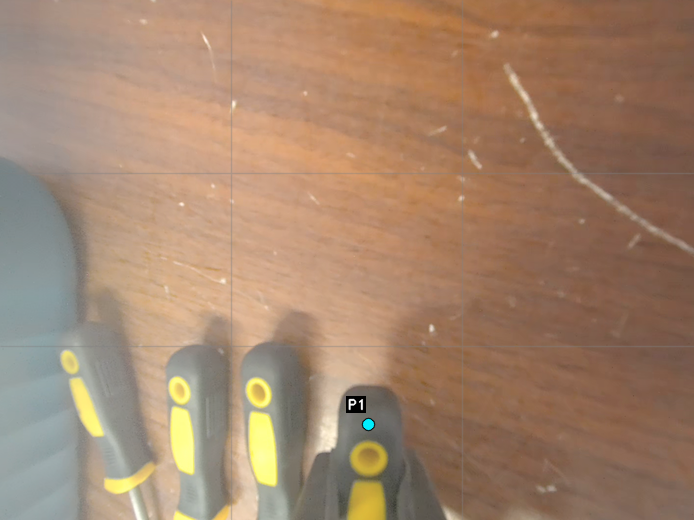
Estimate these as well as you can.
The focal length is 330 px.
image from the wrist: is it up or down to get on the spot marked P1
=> up
